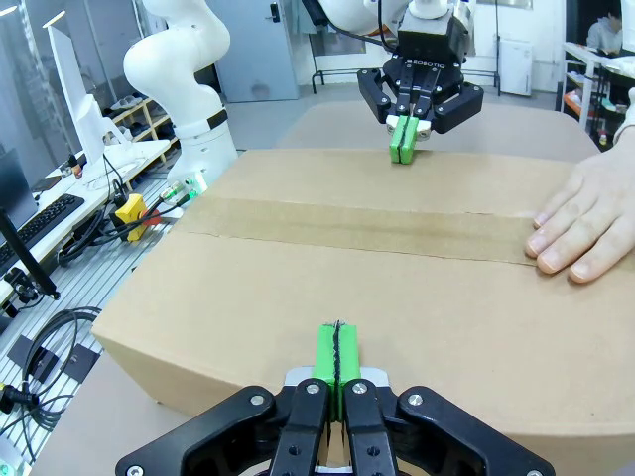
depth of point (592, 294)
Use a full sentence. From the lens, point (592, 294) is about 14.7 centimetres away.
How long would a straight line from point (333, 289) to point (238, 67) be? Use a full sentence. A string stretched from point (333, 289) to point (238, 67) would measure 385.7 centimetres.
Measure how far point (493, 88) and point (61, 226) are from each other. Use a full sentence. The real-world distance between point (493, 88) and point (61, 226) is approximately 378.6 centimetres.
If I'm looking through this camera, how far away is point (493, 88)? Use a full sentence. The distance between the camera and point (493, 88) comes out to 315.4 centimetres.
